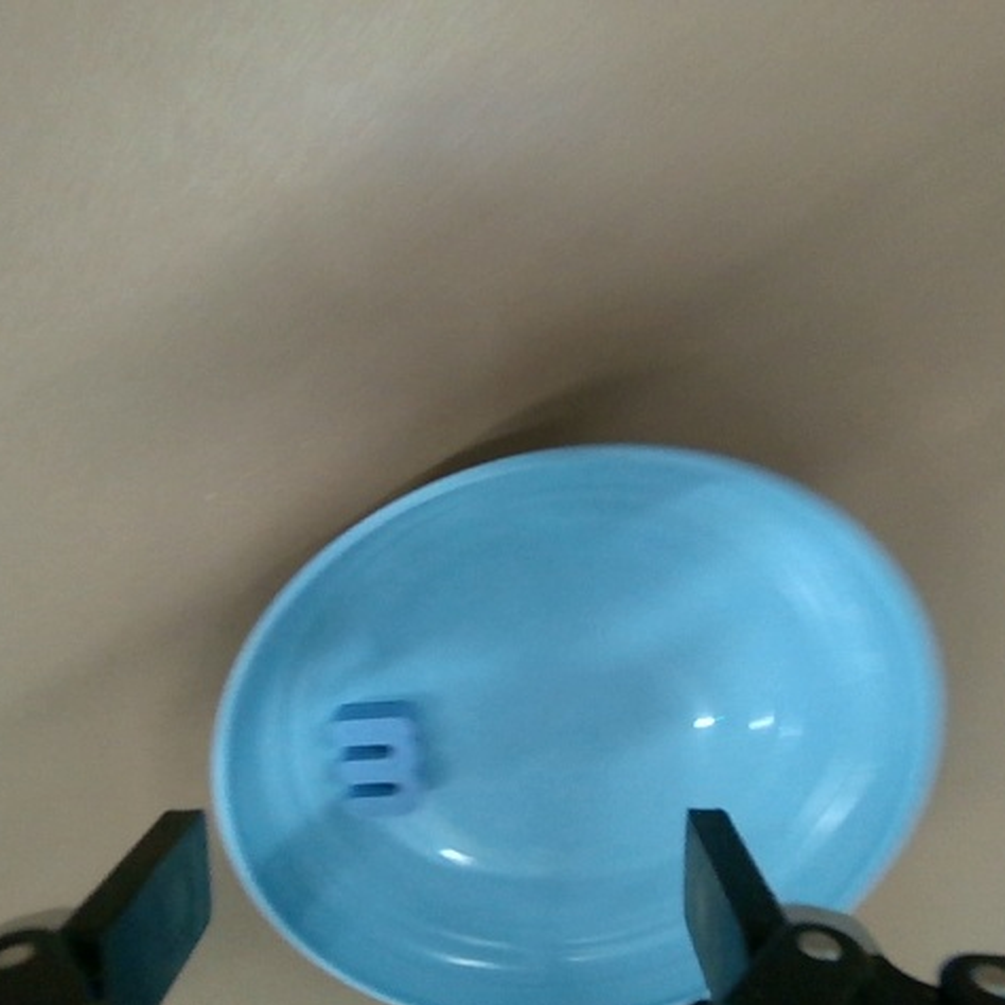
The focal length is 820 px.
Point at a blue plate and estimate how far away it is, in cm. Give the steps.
Pixel: (567, 647)
Edge pixels: (217, 731), (940, 731)
Size in the image = 940 − 217 = 723 px
Actual size ≈ 19.3 cm
Distance from the camera = focal length × actual size / size in the image = 820 × 19.3 / 723 = 21.9 cm
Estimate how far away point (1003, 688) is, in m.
0.254
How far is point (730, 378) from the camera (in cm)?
20.9
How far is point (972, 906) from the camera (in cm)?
29.0
